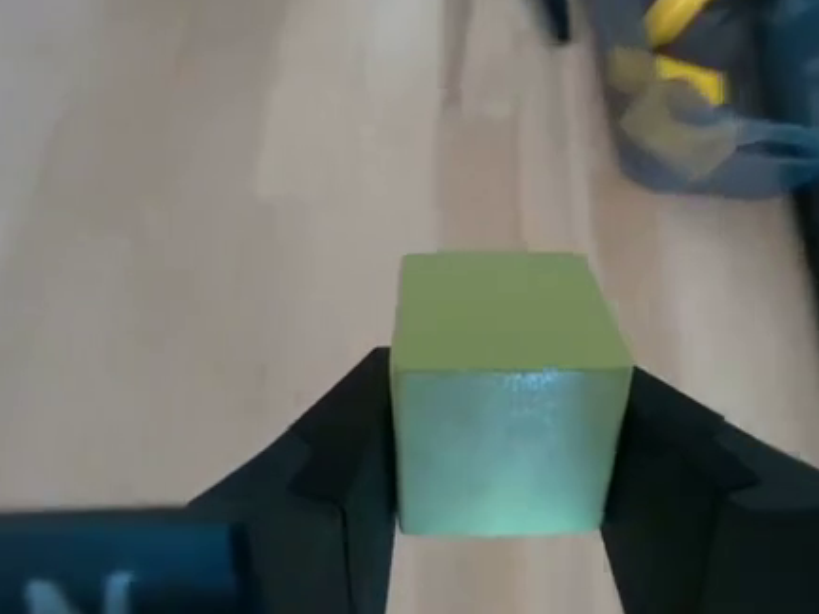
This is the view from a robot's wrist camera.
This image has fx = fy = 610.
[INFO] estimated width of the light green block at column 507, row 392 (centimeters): 3.1
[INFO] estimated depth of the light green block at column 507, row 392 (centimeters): 8.0
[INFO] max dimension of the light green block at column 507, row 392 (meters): 0.044
